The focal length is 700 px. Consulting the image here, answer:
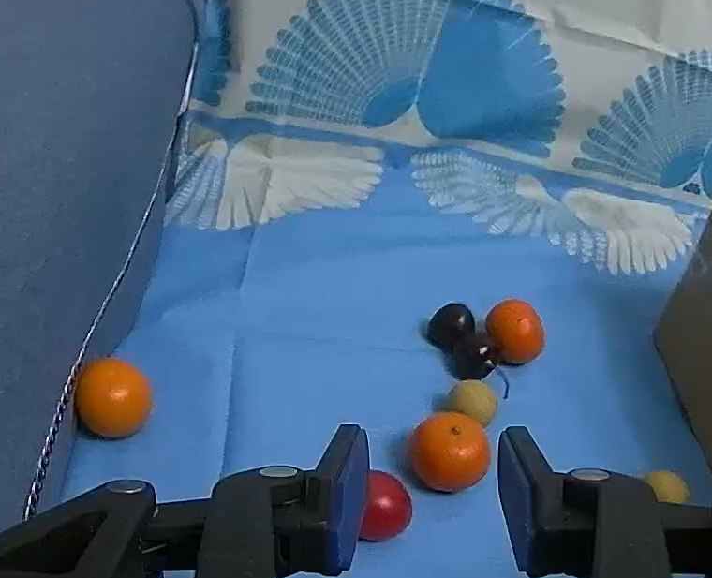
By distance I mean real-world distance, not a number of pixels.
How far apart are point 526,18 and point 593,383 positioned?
1.088ft

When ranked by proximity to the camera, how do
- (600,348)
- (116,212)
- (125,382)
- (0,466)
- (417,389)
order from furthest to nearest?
(600,348), (417,389), (116,212), (125,382), (0,466)

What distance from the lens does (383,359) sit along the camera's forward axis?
0.402 metres

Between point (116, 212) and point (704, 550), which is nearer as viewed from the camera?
point (704, 550)

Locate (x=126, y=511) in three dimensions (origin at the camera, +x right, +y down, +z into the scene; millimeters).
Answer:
(-32, 30, 89)

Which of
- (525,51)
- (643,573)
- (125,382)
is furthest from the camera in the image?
(525,51)

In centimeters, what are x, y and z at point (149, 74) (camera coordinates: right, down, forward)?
(-13.0, -13.1, 40.5)

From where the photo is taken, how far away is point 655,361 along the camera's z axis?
44.3 centimetres

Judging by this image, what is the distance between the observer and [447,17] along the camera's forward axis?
55.7 centimetres

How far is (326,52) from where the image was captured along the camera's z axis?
556 millimetres

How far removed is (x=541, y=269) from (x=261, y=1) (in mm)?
306

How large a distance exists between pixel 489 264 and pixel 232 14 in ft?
0.946

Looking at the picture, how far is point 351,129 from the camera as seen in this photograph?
1.951ft

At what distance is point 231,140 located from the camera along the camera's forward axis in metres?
0.583

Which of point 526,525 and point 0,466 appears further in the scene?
point 0,466

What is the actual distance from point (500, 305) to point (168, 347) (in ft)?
0.646

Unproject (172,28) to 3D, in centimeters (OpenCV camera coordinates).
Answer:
(-13.6, -18.6, 46.9)

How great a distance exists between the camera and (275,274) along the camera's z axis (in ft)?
1.441

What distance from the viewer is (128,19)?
40.8 cm

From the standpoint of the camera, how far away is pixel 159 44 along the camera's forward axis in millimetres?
435

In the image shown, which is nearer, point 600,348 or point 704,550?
point 704,550

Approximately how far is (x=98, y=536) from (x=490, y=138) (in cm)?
57.3

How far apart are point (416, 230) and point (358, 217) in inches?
1.78
